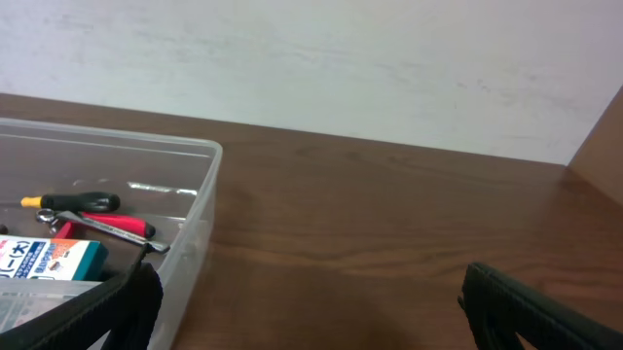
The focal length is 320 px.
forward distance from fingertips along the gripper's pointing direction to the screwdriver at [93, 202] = 0.21 m
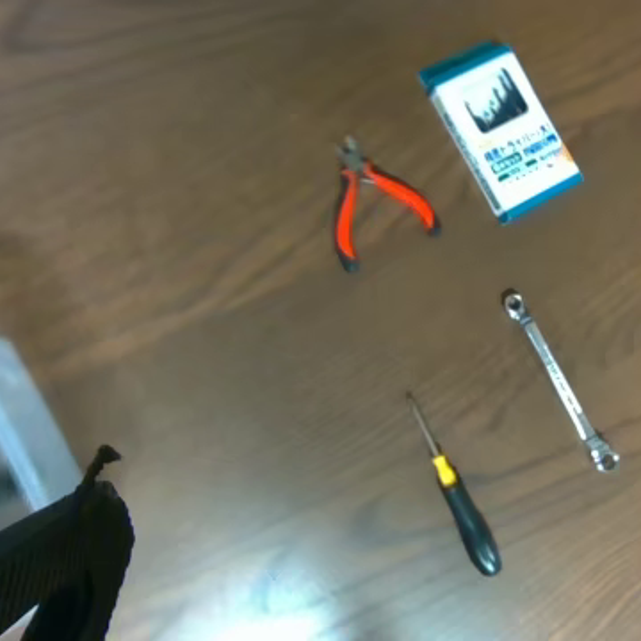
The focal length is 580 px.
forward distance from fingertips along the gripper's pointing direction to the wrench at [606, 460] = 0.31 m
